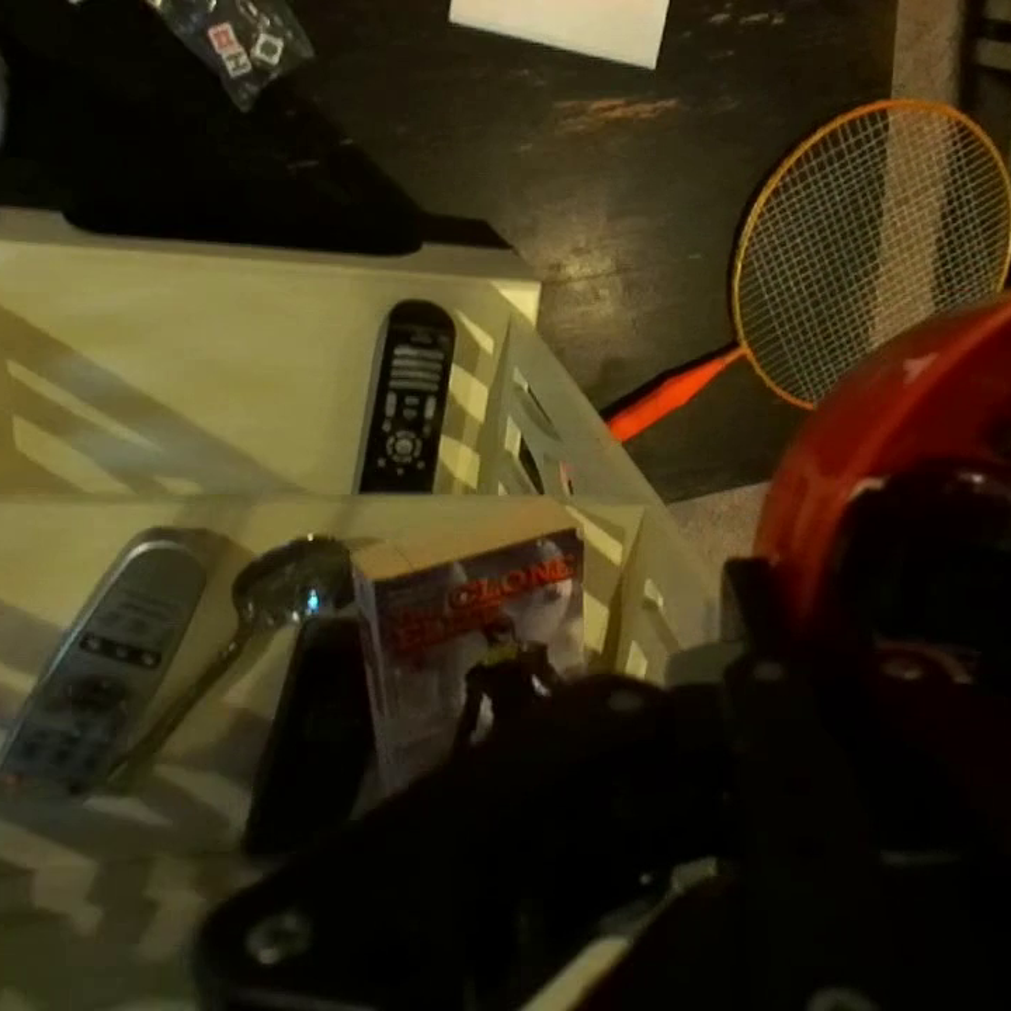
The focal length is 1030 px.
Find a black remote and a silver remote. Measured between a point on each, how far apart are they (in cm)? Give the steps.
Black remote: pixel (409, 400), depth ≈ 78.4 cm
Silver remote: pixel (113, 660), depth ≈ 47.1 cm
Gap across the image ≈ 17.2 cm
Depth gap = 78.4 − 47.1 = 31.3 cm
Distance = √(gap across the image² + depth gap²) = √(17.2² + 31.3²) = 35.7 cm
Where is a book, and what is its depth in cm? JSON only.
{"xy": [476, 619], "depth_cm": 49.5}
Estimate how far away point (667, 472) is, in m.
1.060
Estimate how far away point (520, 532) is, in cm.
49.2
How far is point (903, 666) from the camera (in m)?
0.129
